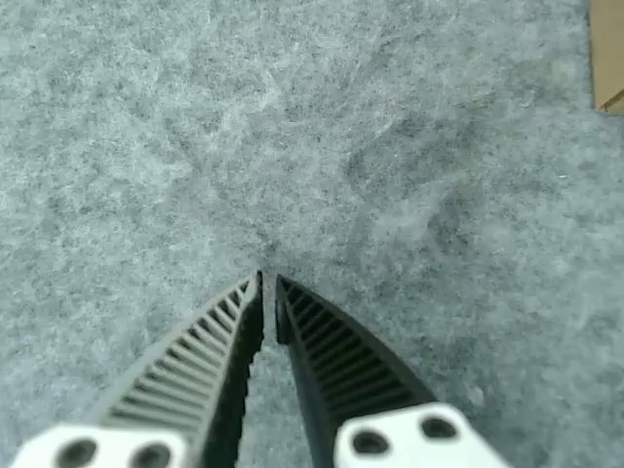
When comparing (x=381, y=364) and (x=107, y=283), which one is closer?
(x=381, y=364)

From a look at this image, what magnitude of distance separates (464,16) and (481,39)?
11 mm

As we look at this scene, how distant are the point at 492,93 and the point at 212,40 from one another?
0.102 metres

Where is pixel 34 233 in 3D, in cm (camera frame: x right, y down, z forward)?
(-9.2, -0.2, 14.7)

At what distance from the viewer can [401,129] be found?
0.499 feet

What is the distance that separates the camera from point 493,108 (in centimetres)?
15.4

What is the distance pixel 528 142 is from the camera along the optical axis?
0.151 m

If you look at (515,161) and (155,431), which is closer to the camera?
(155,431)

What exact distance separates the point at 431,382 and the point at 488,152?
7.9 cm

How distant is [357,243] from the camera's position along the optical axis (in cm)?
14.4

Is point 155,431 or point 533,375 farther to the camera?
point 533,375

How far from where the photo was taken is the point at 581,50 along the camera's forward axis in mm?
158

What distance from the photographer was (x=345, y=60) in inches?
6.20

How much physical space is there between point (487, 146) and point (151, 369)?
12.5 cm

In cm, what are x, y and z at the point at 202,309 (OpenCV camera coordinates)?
(-2.8, 1.8, 11.3)

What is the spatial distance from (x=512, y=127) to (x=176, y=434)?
0.462ft

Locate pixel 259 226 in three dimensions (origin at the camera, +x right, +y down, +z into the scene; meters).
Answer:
(-0.017, -0.004, 0.146)

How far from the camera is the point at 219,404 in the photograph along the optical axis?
0.084 metres

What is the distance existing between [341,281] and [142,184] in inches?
2.94

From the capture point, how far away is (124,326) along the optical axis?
14.1cm

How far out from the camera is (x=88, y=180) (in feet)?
0.494
